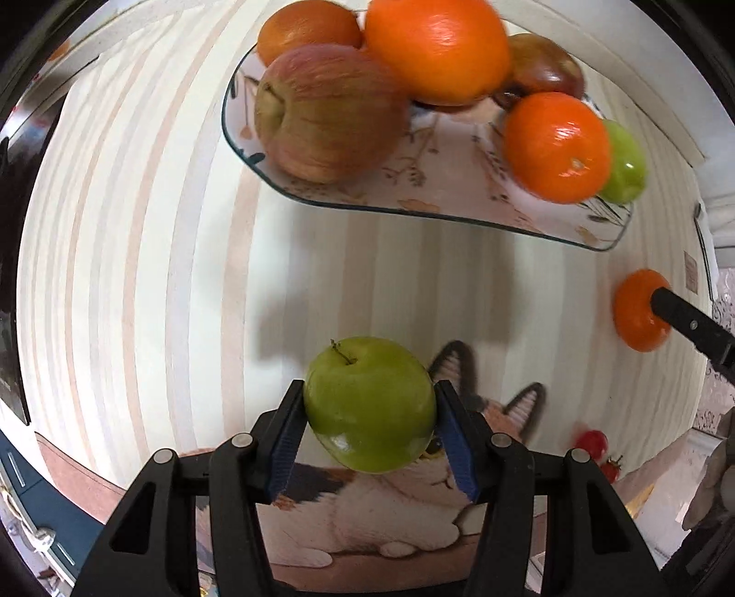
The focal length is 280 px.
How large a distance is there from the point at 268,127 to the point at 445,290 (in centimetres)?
11.4

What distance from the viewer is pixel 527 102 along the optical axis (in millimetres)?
93

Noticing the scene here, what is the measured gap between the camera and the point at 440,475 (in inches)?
5.86

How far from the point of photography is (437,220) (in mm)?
142

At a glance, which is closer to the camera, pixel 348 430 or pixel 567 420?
pixel 348 430

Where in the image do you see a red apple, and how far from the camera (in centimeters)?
[329, 113], 7.5 centimeters

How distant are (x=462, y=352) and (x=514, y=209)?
0.085 metres

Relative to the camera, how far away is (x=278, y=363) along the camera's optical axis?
5.43 inches

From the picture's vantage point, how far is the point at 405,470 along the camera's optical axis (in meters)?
0.146

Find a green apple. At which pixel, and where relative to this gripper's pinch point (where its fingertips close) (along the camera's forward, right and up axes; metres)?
(370,404), offset (-0.043, 0.001, 0.005)

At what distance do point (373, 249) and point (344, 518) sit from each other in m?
0.165

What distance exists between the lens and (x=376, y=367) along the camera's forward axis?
0.094m

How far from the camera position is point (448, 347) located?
0.146 metres

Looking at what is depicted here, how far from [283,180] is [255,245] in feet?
0.135

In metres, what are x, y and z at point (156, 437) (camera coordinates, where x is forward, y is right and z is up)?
(0.131, -0.138, -0.082)

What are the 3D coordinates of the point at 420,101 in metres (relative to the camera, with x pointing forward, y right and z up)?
(0.114, 0.026, 0.108)

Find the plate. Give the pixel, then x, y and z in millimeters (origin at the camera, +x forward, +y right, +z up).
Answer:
(460, 202), at (126, 45, 53)

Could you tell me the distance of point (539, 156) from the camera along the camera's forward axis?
0.099 meters

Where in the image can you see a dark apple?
(545, 67)

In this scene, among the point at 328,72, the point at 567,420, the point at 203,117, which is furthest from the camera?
the point at 567,420

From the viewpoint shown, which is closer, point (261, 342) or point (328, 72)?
point (328, 72)
